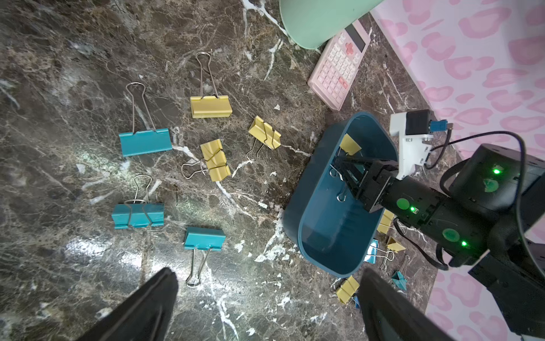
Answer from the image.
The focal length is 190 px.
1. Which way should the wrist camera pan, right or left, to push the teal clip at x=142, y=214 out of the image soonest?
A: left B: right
B
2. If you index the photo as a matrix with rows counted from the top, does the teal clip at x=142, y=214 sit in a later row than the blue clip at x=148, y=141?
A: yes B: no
A
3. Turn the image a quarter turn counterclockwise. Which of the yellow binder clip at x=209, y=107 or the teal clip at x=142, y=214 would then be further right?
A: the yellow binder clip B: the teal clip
B
